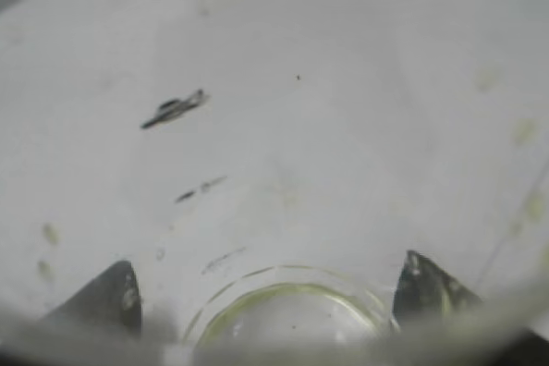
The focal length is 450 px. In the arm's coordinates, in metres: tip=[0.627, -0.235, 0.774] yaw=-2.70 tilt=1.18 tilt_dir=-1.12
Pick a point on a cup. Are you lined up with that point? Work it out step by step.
Cup: at (291, 314)
Spot straight below the gripper: (269, 313)
Gap right in the image ~ 0.007 m
Gap up in the image ~ 0.000 m
Image right, in the arm's axes = (cos(yaw), sin(yaw)) = (cos(-2.70), sin(-2.70)) = (-0.904, -0.427)
Image up, in the arm's axes = (-sin(yaw), cos(yaw)) = (0.427, -0.904)
Move = gap right * image right + gap up * image up = 0.007 * (-0.904, -0.427) + 0.000 * (0.427, -0.904) = (-0.006, -0.003) m
New position = tip + move = (0.627, -0.235) + (-0.006, -0.003) = (0.621, -0.238) m
Length of the move = sqrt((-0.006)**2 + (-0.003)**2) = 0.007 m
Lined up (within 0.02 m)? 0.007 < 0.02, so yes
